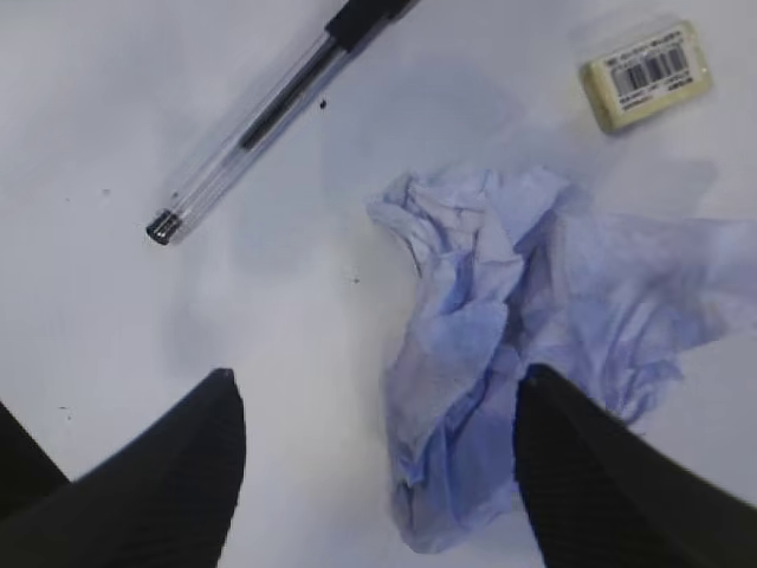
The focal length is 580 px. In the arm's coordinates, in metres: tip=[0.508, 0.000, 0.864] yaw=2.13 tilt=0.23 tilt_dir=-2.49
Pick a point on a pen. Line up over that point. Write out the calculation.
Pen: pixel (256, 117)
Where the gripper would land: (375, 293)
Offset right in the image ≈ -0.039 m
Offset up in the image ≈ 0.057 m
Image right, in the arm's axes = (cos(yaw), sin(yaw)) = (cos(2.13), sin(2.13)) = (-0.531, 0.848)
Image up, in the arm's axes = (-sin(yaw), cos(yaw)) = (-0.848, -0.531)
Move = offset right × image right + offset up × image up = -0.039 × (-0.531, 0.848) + 0.057 × (-0.848, -0.531) = (-0.028, -0.063) m
Target = tip + move = (0.508, 0.000) + (-0.028, -0.063) = (0.480, -0.063) m
Length of the move = √((-0.028)² + (-0.063)²) = 0.069 m
Lined up to begin with (within 0.02 m)? 0.069 ≥ 0.02, so no
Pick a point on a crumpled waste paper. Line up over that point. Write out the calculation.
Crumpled waste paper: pixel (534, 333)
Where the gripper would land: (375, 293)
Offset right in the image ≈ 0.043 m
Offset up in the image ≈ -0.001 m
Image right, in the arm's axes = (cos(yaw), sin(yaw)) = (cos(2.13), sin(2.13)) = (-0.531, 0.848)
Image up, in the arm's axes = (-sin(yaw), cos(yaw)) = (-0.848, -0.531)
Move = offset right × image right + offset up × image up = 0.043 × (-0.531, 0.848) + (-0.001) × (-0.848, -0.531) = (-0.022, 0.037) m
Target = tip + move = (0.508, 0.000) + (-0.022, 0.037) = (0.486, 0.037) m
Length of the move = √((-0.022)² + 0.037²) = 0.043 m
Lined up to begin with (within 0.02 m)? 0.043 ≥ 0.02, so no
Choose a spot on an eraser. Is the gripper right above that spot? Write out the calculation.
Eraser: pixel (646, 73)
Where the gripper would land: (375, 293)
Offset right in the image ≈ 0.081 m
Offset up in the image ≈ 0.069 m
Image right, in the arm's axes = (cos(yaw), sin(yaw)) = (cos(2.13), sin(2.13)) = (-0.531, 0.848)
Image up, in the arm's axes = (-sin(yaw), cos(yaw)) = (-0.848, -0.531)
Move = offset right × image right + offset up × image up = 0.081 × (-0.531, 0.848) + 0.069 × (-0.848, -0.531) = (-0.102, 0.032) m
Target = tip + move = (0.508, 0.000) + (-0.102, 0.032) = (0.406, 0.032) m
Length of the move = √((-0.102)² + 0.032²) = 0.107 m
Lined up (within 0.02 m)? 0.107 ≥ 0.02, so no
